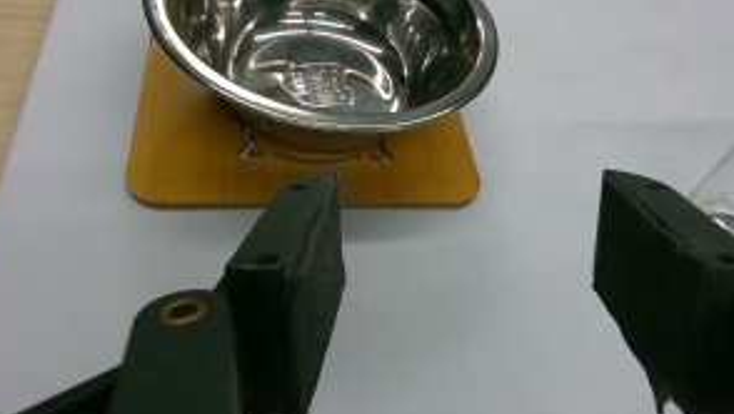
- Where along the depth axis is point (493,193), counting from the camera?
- 23.8cm
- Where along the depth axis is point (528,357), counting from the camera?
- 19.6cm
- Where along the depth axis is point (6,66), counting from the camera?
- 25.8cm
